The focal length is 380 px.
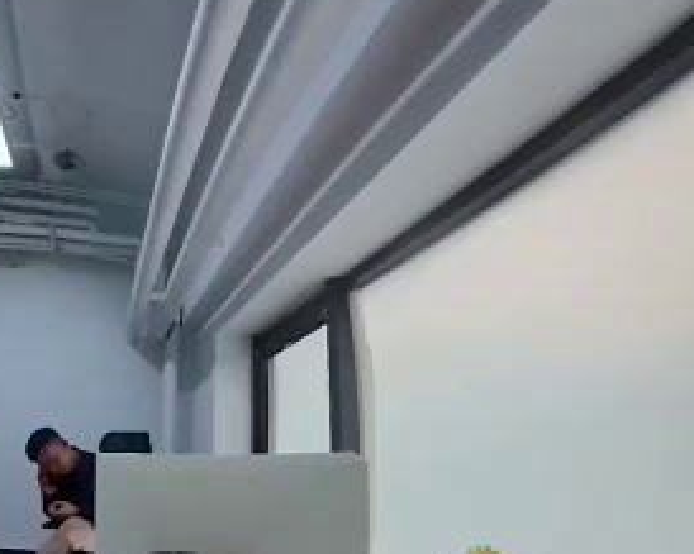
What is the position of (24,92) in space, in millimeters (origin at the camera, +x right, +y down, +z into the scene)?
(-1941, -1387, 1884)

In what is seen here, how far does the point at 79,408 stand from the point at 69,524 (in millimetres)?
1691

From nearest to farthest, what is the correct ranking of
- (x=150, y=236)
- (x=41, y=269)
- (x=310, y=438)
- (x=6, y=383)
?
1. (x=150, y=236)
2. (x=310, y=438)
3. (x=6, y=383)
4. (x=41, y=269)

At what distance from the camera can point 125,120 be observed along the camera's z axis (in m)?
2.41

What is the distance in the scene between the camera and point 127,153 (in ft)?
8.75

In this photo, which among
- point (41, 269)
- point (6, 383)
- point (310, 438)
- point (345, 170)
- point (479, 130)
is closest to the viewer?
point (479, 130)

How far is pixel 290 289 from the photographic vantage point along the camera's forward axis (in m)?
1.83

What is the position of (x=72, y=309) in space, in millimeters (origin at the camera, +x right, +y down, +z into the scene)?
(-2342, 206, 2751)

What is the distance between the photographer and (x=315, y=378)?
1911 mm

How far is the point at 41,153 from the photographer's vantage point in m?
2.30

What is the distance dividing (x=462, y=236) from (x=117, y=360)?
283.4 centimetres

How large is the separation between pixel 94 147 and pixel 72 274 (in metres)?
1.21

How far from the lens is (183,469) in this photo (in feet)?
0.84

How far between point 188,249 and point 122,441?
1329mm

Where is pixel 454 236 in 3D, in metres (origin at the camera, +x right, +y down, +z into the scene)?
(0.354, -0.135, 1.371)

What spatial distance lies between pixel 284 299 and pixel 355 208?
819 millimetres

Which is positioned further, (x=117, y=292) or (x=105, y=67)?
(x=117, y=292)

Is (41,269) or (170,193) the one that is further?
(41,269)

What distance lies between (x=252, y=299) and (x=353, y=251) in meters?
0.61

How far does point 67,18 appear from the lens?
1.63 m

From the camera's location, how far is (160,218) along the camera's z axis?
58.74 inches

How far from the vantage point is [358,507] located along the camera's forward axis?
25.2cm
